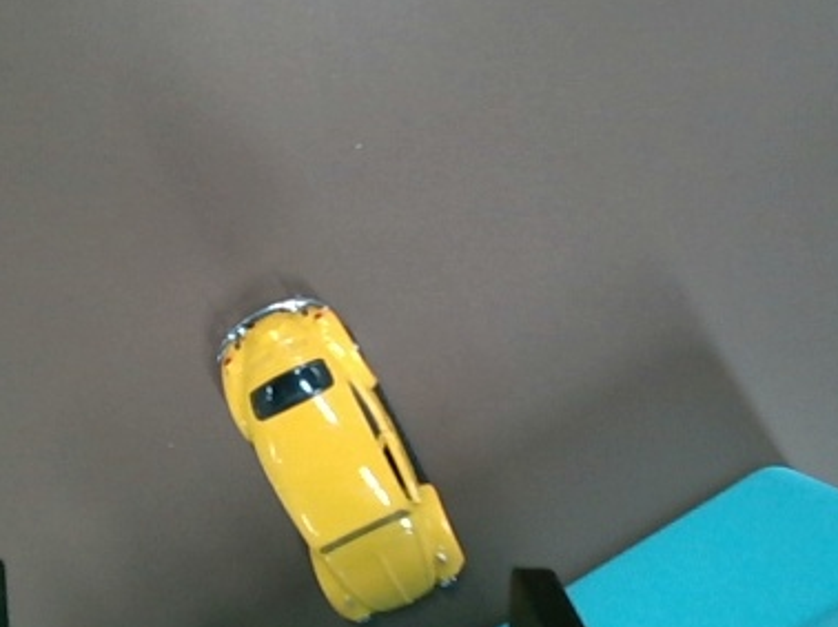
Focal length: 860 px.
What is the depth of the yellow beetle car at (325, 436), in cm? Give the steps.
Actual span ≈ 10.5 cm
Opposite edges: (260, 311), (410, 600)
Span in pixels = sqrt((410 - 260)^2 + (600 - 311)^2) = 326 px
Distance = focal length * actual span / span in pixels = 860 * 10.5 / 326 = 27.7 cm
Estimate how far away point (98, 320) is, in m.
0.29
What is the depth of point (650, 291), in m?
0.28
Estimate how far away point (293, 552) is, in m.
0.30
